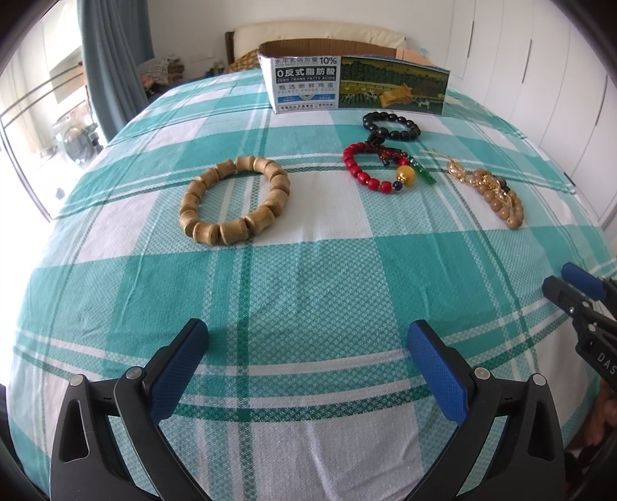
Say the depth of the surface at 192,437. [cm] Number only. 7.7
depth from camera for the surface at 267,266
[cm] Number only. 13.4
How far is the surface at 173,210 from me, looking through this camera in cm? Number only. 16.5
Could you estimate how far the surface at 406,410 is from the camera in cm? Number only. 8.7
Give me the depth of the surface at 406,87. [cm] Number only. 25.8
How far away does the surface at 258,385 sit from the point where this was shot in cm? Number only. 9.6
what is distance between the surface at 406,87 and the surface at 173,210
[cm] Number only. 33.6
